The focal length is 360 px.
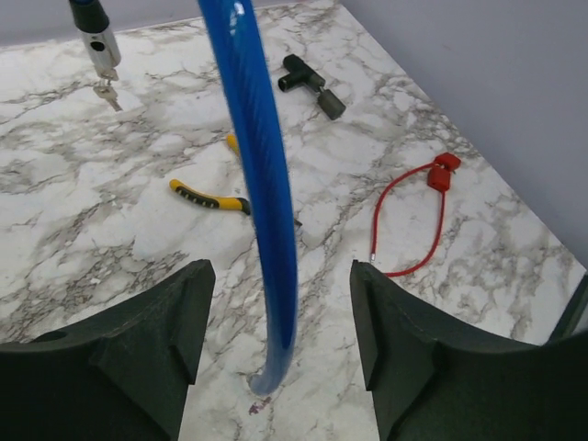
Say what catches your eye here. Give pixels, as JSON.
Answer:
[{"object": "small silver key", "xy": [107, 93]}]

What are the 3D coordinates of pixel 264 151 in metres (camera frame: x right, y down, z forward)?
(-0.008, -0.019, 0.091)

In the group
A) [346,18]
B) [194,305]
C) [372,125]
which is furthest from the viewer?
[346,18]

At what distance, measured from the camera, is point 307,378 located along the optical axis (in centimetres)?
37.4

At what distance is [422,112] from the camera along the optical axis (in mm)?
663

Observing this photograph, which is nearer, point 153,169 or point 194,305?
point 194,305

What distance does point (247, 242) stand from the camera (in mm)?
421

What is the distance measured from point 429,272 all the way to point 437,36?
44.8 centimetres

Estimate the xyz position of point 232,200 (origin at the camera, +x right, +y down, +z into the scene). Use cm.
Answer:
(-7.5, -2.8, 42.3)

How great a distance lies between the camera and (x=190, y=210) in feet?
1.355

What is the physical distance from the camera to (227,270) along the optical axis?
0.397 metres

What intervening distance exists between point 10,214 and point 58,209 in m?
0.039

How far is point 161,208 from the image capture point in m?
0.402

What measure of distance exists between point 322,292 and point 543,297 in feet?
1.240

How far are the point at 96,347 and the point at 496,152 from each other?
0.747 metres

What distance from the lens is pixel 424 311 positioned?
0.091 meters

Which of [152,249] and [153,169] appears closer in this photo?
[152,249]

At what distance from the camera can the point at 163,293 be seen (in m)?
0.103
